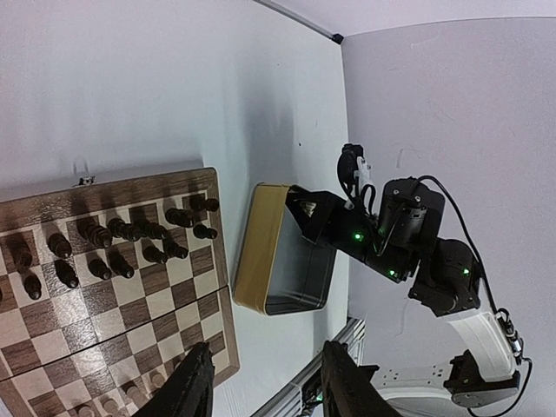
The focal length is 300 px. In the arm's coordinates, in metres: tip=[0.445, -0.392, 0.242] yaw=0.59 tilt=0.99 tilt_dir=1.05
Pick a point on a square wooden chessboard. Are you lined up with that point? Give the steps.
Square wooden chessboard: pixel (88, 340)
Where the gripper would land if lowered straight down: (77, 257)
Gap right in the image ~ -0.003 m
Gap up in the image ~ -0.081 m
Image right, in the arm's axes = (cos(yaw), sin(yaw)) = (cos(0.59), sin(0.59)) = (0.831, 0.556)
Image up, in the arm's axes = (-sin(yaw), cos(yaw)) = (-0.556, 0.831)
Move = gap right * image right + gap up * image up = -0.003 * (0.831, 0.556) + (-0.081) * (-0.556, 0.831) = (0.043, -0.069) m
Goal = tip + move = (0.445, -0.392) + (0.043, -0.069) = (0.488, -0.461) m
Length of the move = sqrt(0.043**2 + (-0.069)**2) = 0.081 m
Lined up (within 0.02 m)? 0.081 >= 0.02, so no
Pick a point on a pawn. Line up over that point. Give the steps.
Pawn: pixel (201, 232)
Where the gripper would land if lowered straight down: (77, 257)
Gap right in the image ~ 0.134 m
Gap up in the image ~ 0.009 m
Image right, in the arm's axes = (cos(yaw), sin(yaw)) = (cos(0.59), sin(0.59)) = (0.831, 0.556)
Image up, in the arm's axes = (-sin(yaw), cos(yaw)) = (-0.556, 0.831)
Move = gap right * image right + gap up * image up = 0.134 * (0.831, 0.556) + 0.009 * (-0.556, 0.831) = (0.106, 0.082) m
Goal = tip + move = (0.445, -0.392) + (0.106, 0.082) = (0.551, -0.310) m
Length of the move = sqrt(0.106**2 + 0.082**2) = 0.134 m
Lined up before the move (within 0.02 m)? 0.134 >= 0.02, so no
